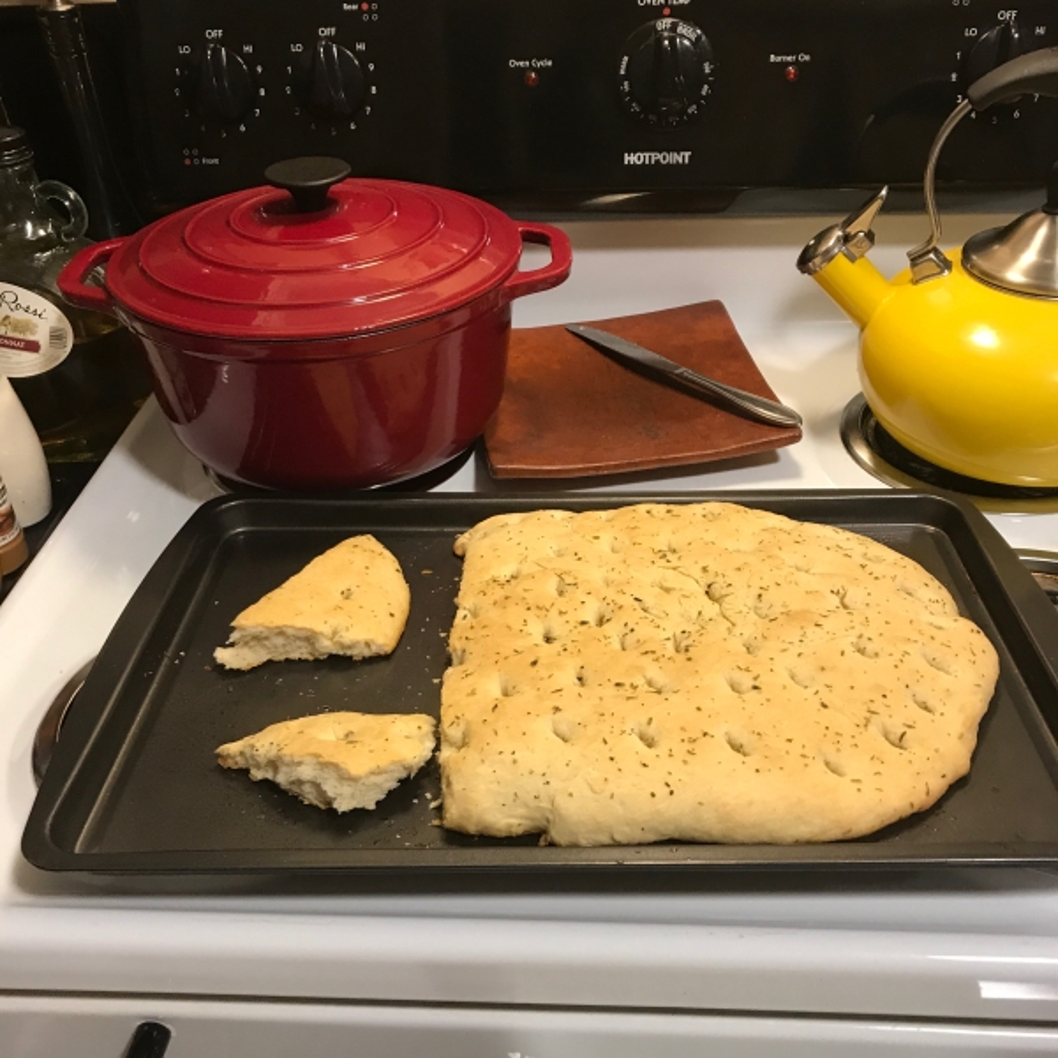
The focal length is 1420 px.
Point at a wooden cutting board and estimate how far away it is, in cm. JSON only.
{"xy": [623, 404], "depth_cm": 93.0}
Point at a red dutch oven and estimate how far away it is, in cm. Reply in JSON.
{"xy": [323, 321], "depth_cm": 77.0}
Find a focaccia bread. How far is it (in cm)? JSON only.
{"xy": [699, 678], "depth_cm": 72.4}
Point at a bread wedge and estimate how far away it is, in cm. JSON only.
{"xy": [335, 755], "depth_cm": 68.6}
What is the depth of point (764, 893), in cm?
65.6
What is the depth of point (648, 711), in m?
0.705
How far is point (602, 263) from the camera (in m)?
1.026
